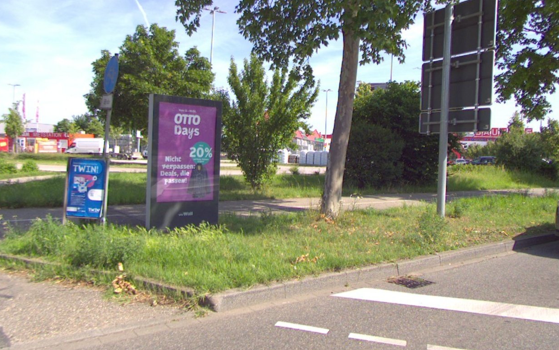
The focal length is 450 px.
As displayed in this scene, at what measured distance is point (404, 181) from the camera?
20313 mm

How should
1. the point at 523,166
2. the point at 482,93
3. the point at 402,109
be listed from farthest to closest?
the point at 523,166
the point at 402,109
the point at 482,93

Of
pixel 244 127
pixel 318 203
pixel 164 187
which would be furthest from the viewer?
pixel 244 127

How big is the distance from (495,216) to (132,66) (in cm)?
1562

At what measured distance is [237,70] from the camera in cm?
1671

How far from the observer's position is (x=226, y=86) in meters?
16.7

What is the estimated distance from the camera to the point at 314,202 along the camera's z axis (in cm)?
829

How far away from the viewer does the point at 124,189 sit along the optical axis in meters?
12.1

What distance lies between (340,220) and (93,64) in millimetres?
17423

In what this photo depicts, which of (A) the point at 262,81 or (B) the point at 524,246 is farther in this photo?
(A) the point at 262,81

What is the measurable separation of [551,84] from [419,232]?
16099 mm

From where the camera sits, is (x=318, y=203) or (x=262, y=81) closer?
(x=318, y=203)

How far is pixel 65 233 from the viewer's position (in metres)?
6.45

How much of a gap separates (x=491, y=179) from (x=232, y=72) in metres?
16.1

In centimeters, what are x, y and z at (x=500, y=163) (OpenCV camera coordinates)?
(1514, -78, 3131)

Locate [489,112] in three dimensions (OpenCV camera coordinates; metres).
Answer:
(4.56, -1.30, 9.93)

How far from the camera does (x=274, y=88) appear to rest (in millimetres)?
16896

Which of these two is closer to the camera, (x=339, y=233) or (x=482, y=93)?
(x=339, y=233)

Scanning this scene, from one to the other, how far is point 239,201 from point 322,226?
605 centimetres

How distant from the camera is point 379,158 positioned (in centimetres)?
1950

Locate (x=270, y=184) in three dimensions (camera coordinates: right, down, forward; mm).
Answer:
(-352, 361, 17249)

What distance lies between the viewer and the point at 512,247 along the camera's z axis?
822 cm

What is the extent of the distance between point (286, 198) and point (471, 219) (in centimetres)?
622
